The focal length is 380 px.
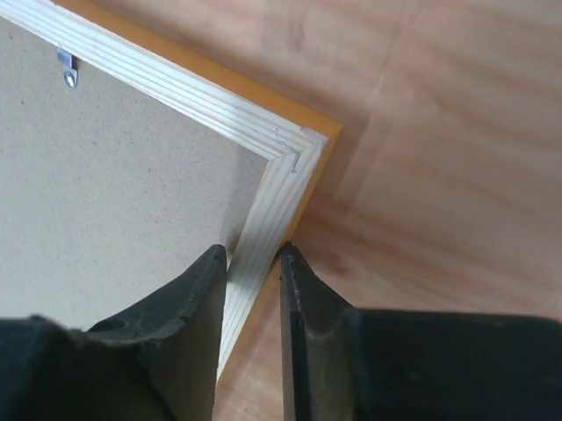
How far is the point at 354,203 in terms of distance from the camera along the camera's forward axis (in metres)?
0.133

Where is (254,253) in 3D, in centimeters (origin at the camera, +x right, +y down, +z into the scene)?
(-1.0, 1.6, 14.4)

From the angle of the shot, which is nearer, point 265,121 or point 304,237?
point 265,121

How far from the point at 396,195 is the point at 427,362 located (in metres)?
0.100

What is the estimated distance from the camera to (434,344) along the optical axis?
3.3 centimetres

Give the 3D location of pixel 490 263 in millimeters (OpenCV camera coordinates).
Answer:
(67, 17, 124)

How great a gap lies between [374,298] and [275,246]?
44 millimetres

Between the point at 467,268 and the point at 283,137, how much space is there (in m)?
0.075

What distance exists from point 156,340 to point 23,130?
6.67 inches

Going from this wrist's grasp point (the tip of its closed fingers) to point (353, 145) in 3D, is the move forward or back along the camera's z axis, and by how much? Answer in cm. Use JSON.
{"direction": "back", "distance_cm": 2.4}

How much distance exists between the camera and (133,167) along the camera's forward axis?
0.159 meters

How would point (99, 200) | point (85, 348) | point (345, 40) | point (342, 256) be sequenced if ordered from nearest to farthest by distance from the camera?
point (85, 348)
point (345, 40)
point (342, 256)
point (99, 200)

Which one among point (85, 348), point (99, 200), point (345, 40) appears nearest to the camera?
point (85, 348)

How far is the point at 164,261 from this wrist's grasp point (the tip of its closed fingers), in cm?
5.0

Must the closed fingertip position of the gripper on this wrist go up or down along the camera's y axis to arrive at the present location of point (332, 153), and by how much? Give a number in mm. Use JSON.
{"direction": "up", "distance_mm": 36}

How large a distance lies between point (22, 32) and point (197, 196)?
104mm

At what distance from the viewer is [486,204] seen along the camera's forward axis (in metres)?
0.117

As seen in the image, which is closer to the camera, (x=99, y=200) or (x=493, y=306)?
(x=493, y=306)

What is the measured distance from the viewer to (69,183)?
180 mm

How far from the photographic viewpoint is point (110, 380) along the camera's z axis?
5.1 cm

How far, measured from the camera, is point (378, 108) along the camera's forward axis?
11.6 cm

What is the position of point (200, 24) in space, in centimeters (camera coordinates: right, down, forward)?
(-2.8, -6.4, 12.7)

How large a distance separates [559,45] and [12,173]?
0.238 metres

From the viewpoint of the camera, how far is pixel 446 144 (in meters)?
0.113

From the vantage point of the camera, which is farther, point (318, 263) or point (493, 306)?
point (318, 263)

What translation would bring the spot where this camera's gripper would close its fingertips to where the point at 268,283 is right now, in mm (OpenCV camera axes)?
(8, 14, 11)

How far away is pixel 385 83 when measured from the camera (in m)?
0.113
